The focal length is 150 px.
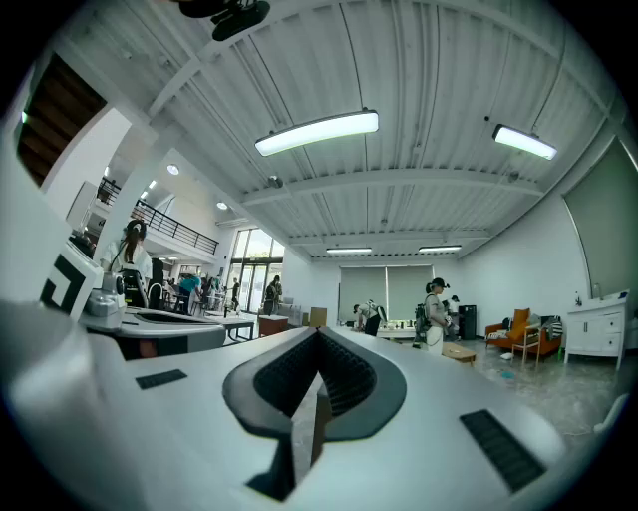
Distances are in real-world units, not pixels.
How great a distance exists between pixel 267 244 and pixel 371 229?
4.554m

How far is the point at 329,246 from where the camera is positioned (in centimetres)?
467.9

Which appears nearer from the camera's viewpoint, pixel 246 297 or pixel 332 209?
pixel 332 209

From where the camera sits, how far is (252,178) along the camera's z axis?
6.990ft

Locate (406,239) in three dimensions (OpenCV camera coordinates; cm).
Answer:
(212.9, -38.6, 340.8)

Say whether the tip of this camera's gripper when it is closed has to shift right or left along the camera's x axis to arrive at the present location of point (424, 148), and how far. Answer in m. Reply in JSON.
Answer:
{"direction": "right", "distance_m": 1.262}

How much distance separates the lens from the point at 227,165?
6.028 ft

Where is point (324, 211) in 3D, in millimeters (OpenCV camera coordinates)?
(90, -873, 2941)

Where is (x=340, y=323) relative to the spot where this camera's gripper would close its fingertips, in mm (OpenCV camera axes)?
(748, 2458, 5039)

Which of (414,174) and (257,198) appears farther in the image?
(257,198)

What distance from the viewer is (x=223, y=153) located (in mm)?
1627

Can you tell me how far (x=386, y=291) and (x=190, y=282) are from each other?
20.809ft

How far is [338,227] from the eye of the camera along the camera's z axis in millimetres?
3539

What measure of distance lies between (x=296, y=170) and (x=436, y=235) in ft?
11.619

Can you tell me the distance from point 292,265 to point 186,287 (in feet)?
12.208

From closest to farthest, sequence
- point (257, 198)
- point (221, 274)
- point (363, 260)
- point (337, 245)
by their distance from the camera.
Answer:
point (257, 198), point (337, 245), point (363, 260), point (221, 274)

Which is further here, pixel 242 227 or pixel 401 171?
pixel 242 227

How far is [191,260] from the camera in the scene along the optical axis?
6640mm

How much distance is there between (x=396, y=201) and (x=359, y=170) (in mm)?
986

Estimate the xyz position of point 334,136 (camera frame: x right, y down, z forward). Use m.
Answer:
(0.131, -1.077, 1.158)

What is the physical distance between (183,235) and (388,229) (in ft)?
27.244

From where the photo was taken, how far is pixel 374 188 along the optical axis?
220.1cm

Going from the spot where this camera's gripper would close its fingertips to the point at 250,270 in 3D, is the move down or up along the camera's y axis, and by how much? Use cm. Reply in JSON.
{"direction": "down", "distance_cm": 66.8}

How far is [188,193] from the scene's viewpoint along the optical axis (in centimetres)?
530.5

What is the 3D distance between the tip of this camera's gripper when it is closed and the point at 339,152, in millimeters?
2042

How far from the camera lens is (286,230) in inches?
149.79

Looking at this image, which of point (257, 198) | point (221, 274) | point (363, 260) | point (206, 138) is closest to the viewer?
point (206, 138)
